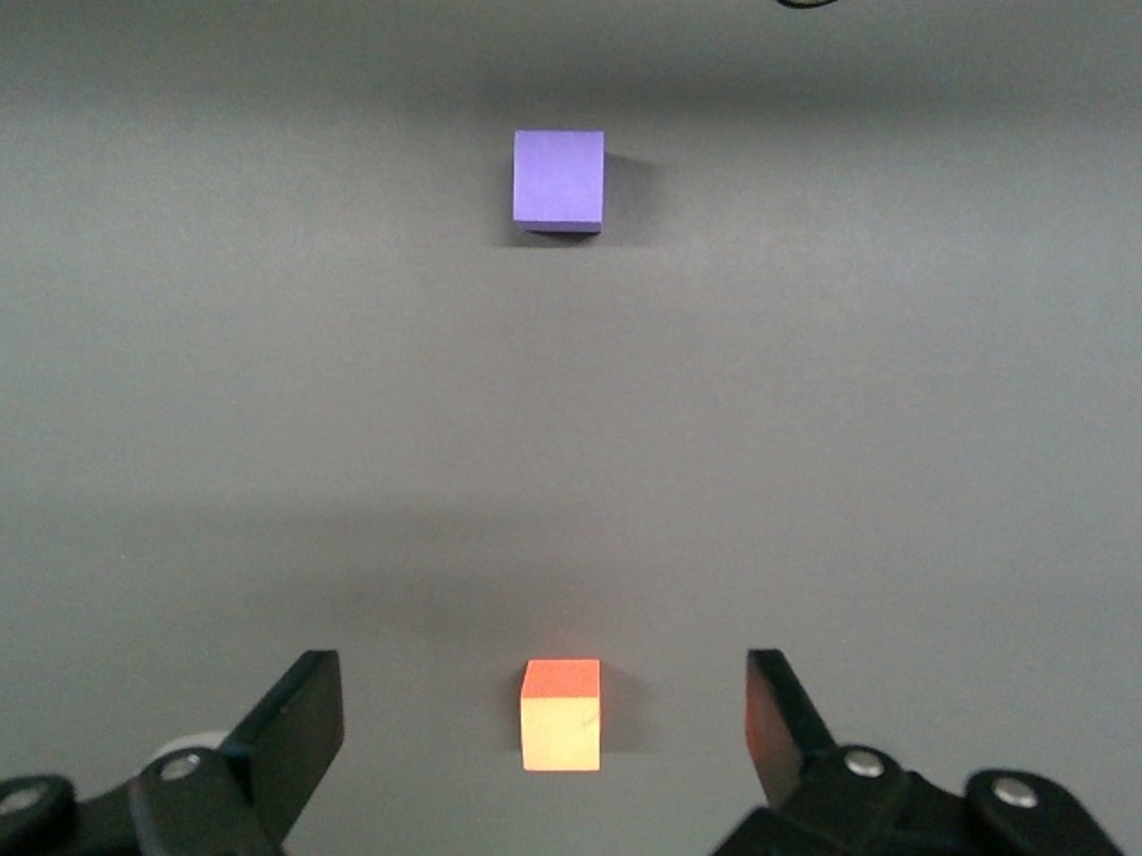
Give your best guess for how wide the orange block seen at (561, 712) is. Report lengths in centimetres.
Roughly 6 cm.

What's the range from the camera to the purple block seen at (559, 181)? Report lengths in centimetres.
Roughly 47 cm.

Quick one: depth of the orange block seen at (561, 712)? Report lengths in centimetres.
Roughly 53 cm.

